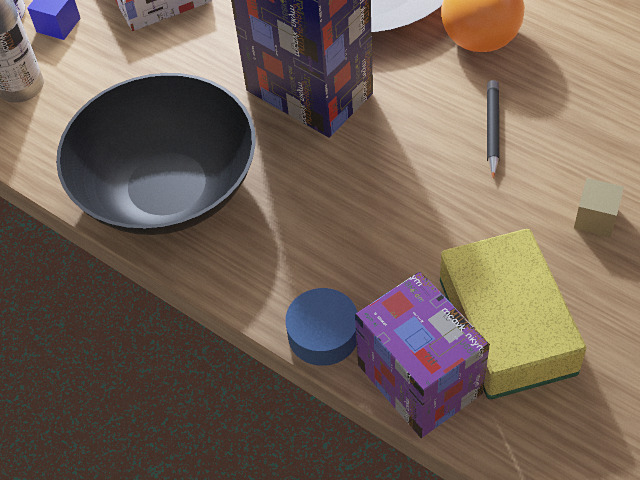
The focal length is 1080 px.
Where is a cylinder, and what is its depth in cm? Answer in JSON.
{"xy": [321, 326], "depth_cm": 80.5}
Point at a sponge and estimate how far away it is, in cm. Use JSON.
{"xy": [513, 311], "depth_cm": 78.2}
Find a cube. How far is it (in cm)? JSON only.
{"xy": [598, 207], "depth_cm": 84.3}
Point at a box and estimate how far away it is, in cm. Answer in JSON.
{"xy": [421, 353], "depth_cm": 72.6}
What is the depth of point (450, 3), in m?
0.948
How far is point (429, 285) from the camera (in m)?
0.757
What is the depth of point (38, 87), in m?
0.985
